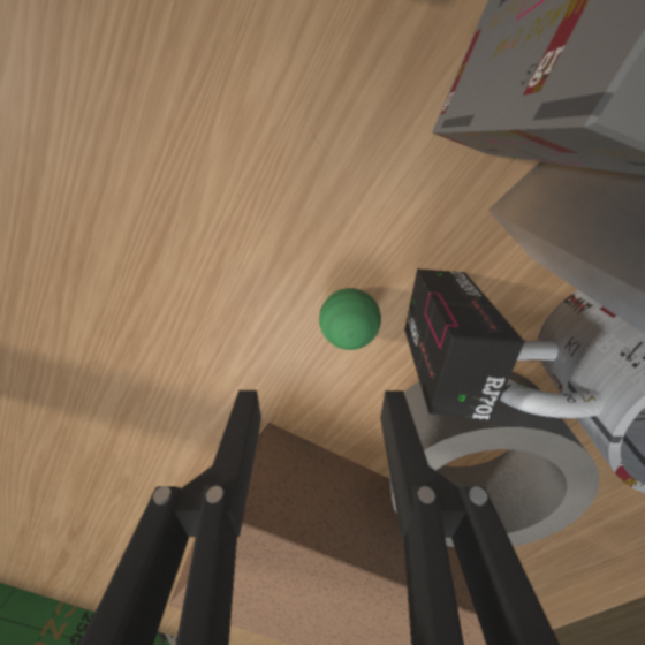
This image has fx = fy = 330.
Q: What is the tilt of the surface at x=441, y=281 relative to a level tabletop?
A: 90 degrees.
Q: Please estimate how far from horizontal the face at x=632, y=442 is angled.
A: 86 degrees.
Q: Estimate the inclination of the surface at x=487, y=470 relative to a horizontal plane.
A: 90 degrees.
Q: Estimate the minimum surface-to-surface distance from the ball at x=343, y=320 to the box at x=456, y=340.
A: 1.6 cm.
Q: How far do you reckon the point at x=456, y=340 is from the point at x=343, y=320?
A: 5.5 cm.
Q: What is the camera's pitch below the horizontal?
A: 60 degrees.
